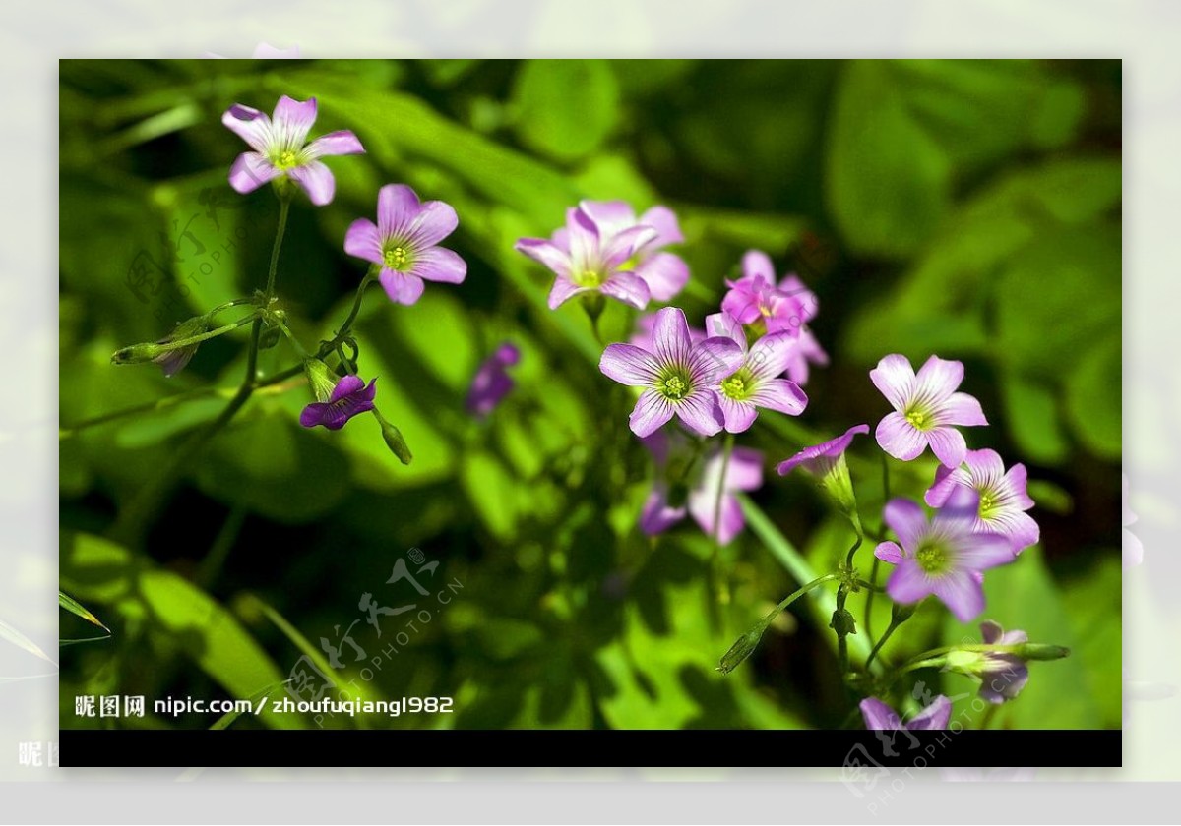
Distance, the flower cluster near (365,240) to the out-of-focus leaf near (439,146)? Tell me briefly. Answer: My estimate is 40 millimetres.
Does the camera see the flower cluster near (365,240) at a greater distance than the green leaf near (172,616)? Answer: no
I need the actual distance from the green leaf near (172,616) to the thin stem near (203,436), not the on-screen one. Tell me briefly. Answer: 27 millimetres
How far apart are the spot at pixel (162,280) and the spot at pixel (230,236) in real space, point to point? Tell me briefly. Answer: About 12 millimetres.
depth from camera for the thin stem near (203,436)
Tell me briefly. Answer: 190 millimetres.
